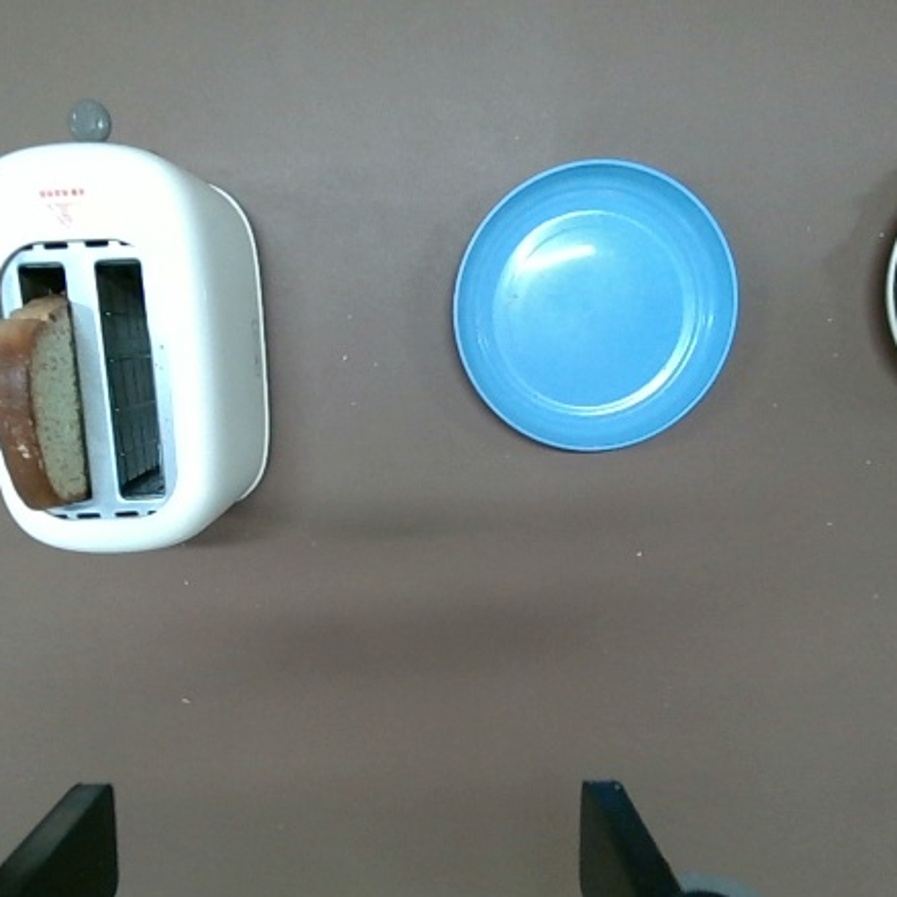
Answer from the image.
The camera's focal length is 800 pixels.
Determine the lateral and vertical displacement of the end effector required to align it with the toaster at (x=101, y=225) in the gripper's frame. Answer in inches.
left 5.7 inches and up 7.2 inches

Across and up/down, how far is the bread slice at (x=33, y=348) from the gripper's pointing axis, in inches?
left 6.6 inches and up 4.6 inches

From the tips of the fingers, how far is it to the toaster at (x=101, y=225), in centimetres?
around 34.9 centimetres

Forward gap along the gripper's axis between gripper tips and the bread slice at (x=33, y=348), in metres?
around 0.228 metres

